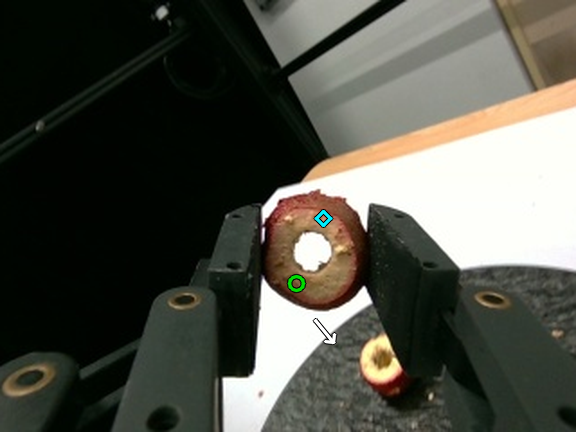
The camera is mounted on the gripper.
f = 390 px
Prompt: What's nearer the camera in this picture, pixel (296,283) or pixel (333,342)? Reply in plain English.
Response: Between pixel (296,283) and pixel (333,342), the one that comes first in depth is pixel (296,283).

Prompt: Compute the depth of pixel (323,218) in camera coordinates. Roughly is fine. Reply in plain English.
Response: Pixel (323,218) is at a depth of 0.09 m.

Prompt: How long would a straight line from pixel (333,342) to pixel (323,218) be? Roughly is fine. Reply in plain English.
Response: The straight-line distance between pixel (333,342) and pixel (323,218) is 0.17 m.

